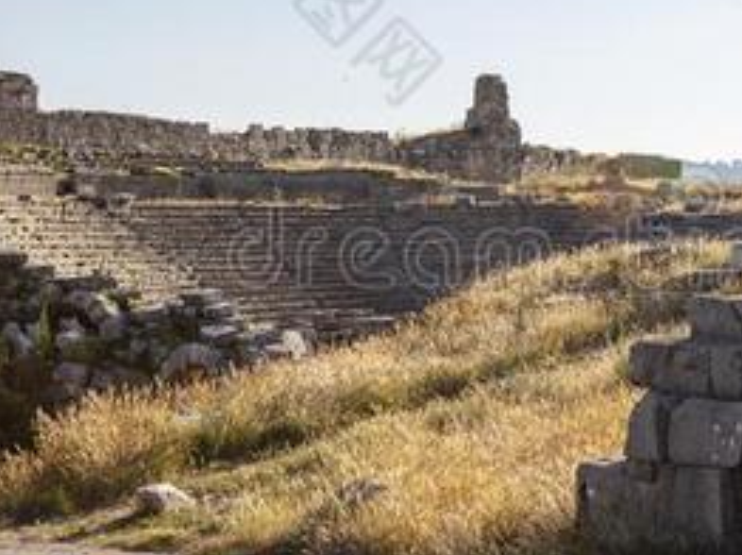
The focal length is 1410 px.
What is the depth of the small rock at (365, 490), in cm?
904.7
